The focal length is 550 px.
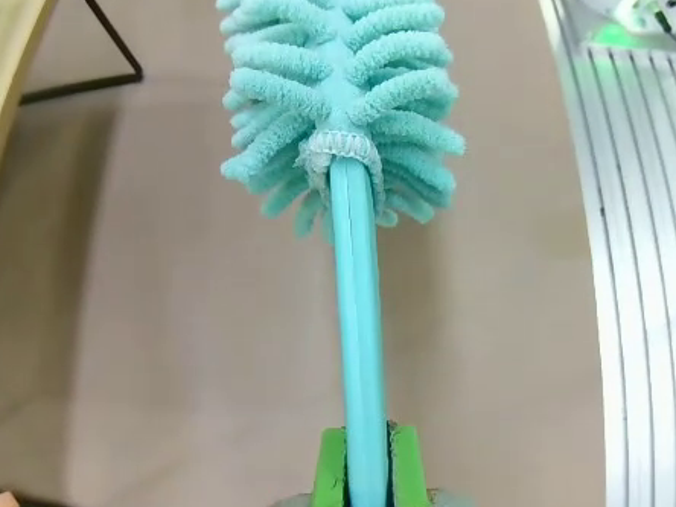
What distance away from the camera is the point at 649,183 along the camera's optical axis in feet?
1.853

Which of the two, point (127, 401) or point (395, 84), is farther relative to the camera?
point (127, 401)

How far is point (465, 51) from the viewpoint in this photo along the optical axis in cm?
47.1

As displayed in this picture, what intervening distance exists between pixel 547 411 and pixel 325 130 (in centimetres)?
30.8

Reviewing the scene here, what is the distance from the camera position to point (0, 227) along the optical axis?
46.3 centimetres

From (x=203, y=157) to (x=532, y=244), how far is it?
27.8 centimetres

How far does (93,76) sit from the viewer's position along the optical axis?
20.10 inches

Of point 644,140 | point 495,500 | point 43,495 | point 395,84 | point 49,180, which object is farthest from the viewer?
point 644,140

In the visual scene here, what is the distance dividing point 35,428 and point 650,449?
568 mm

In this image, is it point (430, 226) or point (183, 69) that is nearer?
point (430, 226)

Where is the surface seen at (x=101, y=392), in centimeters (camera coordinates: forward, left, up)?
(39.7, 18.6, -10.6)

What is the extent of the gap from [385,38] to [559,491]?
0.332 m

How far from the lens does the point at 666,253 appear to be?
53.4 cm

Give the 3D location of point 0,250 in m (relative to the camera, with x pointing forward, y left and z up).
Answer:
(0.455, 0.318, 0.009)

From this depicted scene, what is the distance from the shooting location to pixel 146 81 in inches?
19.60

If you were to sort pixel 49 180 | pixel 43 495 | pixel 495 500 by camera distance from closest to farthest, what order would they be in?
pixel 495 500 < pixel 43 495 < pixel 49 180

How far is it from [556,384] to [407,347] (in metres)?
0.111

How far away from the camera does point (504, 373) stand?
14.61 inches

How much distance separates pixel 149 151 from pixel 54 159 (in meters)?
0.107

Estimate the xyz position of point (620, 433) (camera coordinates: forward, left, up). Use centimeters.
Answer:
(47.1, -27.7, -17.0)

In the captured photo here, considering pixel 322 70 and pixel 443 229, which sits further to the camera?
pixel 443 229

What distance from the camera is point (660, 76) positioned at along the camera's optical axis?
24.20 inches

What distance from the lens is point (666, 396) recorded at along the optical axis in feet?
1.568
